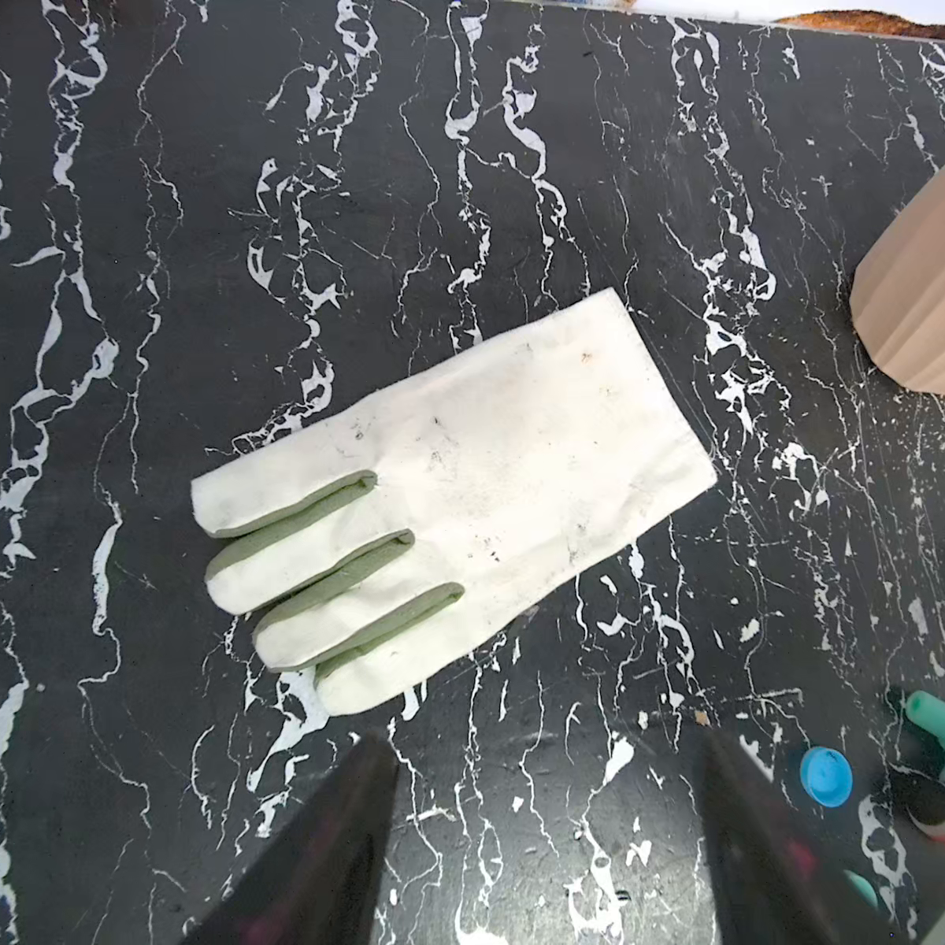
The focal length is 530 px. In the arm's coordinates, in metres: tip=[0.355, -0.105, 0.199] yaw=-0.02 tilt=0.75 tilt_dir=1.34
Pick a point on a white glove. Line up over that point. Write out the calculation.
White glove: at (458, 501)
Spot straight below the gripper: (481, 663)
Gap right in the picture: about -0.015 m
Gap up in the picture: about 0.077 m
Picture right, in the arm's axes = (cos(yaw), sin(yaw)) = (cos(-0.02), sin(-0.02)) = (1.000, -0.020)
Picture up, in the arm's axes = (-sin(yaw), cos(yaw)) = (0.020, 1.000)
Move = gap right * picture right + gap up * picture up = -0.015 * (1.000, -0.020) + 0.077 * (0.020, 1.000) = (-0.013, 0.077) m
Goal = tip + move = (0.355, -0.105) + (-0.013, 0.077) = (0.342, -0.028) m
Distance to move = sqrt((-0.013)^2 + 0.077^2) = 0.078 m
Lined up before moving (within 0.02 m)? 0.078 >= 0.02, so no
